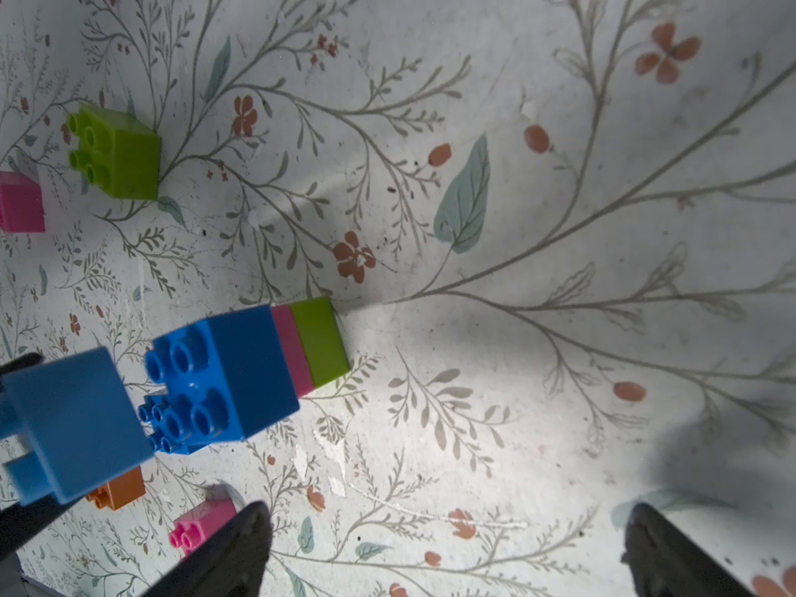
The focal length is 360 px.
In 3D, how far are the fingertips from the blue square lego brick located at (218, 364)? A rough figure will do. Say it as you would aloud.
three inches

In 3D, how far are the fingertips from the small blue brick located at (35, 402)? A rough figure will do. Say it as you would aloud.
five inches

